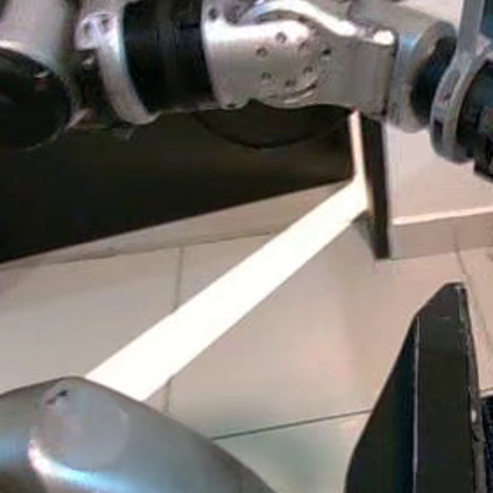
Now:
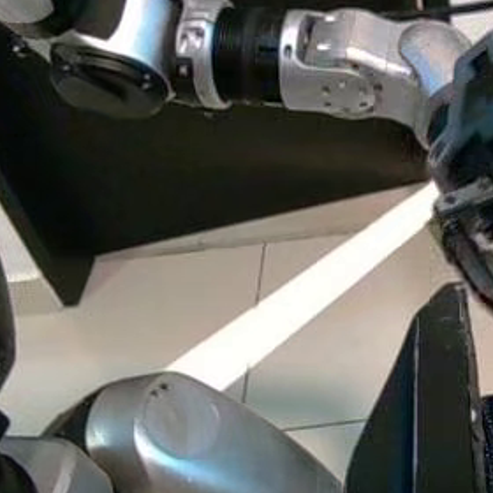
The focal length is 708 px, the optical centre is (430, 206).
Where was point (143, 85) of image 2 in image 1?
moved
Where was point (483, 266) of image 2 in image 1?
moved
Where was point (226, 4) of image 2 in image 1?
moved
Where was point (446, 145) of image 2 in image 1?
moved
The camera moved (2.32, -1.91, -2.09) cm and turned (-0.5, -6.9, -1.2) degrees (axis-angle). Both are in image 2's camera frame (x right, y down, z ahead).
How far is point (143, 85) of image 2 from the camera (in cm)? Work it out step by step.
In image 1: it moved, so can't triangulate
Depth: about 38.4 cm
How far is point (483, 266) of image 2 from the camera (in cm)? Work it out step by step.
In image 1: it moved, so can't triangulate
Depth: about 35.6 cm
